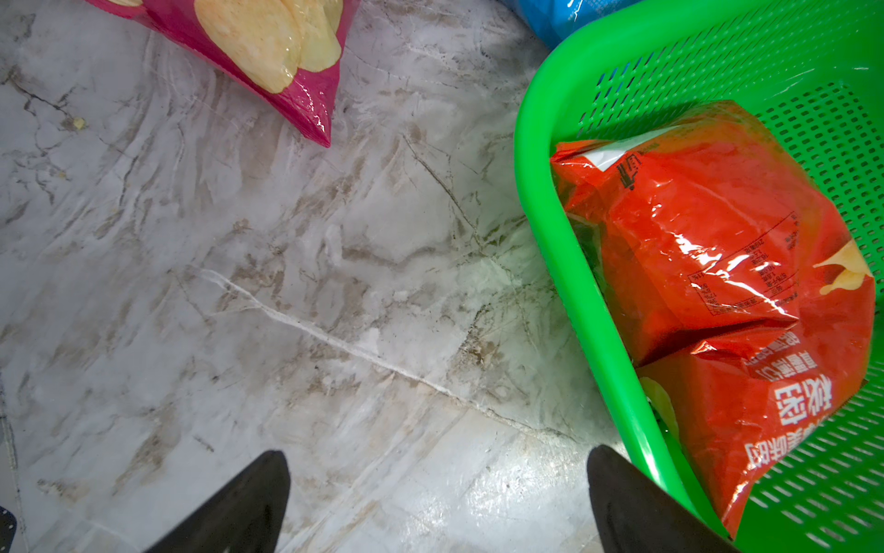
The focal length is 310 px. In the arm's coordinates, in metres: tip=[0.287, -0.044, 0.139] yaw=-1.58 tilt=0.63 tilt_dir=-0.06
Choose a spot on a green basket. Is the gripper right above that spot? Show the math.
Green basket: at (545, 200)
Going straight down, the gripper lands at: (430, 392)
Error right in the image ≈ 0.050 m
Error up in the image ≈ 0.092 m
Image right, in the arm's axes = (cos(yaw), sin(yaw)) = (cos(-1.58), sin(-1.58)) = (-0.009, -1.000)
Image up, in the arm's axes = (-sin(yaw), cos(yaw)) = (1.000, -0.009)
Move = error right × image right + error up × image up = 0.050 × (-0.009, -1.000) + 0.092 × (1.000, -0.009) = (0.092, -0.051) m
Goal = tip + move = (0.287, -0.044) + (0.092, -0.051) = (0.379, -0.095) m
Length of the move = √(0.092² + (-0.051)²) = 0.105 m
Lined up (within 0.02 m)? 0.105 ≥ 0.02, so no
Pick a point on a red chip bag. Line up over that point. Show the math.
Red chip bag: at (708, 229)
Going straight down, the gripper lands at: (430, 392)
Error right in the image ≈ 0.124 m
Error up in the image ≈ 0.081 m
Image right, in the arm's axes = (cos(yaw), sin(yaw)) = (cos(-1.58), sin(-1.58)) = (-0.009, -1.000)
Image up, in the arm's axes = (-sin(yaw), cos(yaw)) = (1.000, -0.009)
Move = error right × image right + error up × image up = 0.124 × (-0.009, -1.000) + 0.081 × (1.000, -0.009) = (0.080, -0.125) m
Goal = tip + move = (0.287, -0.044) + (0.080, -0.125) = (0.367, -0.169) m
Length of the move = √(0.080² + (-0.125)²) = 0.148 m
Lined up to begin with (within 0.02 m)? 0.148 ≥ 0.02, so no
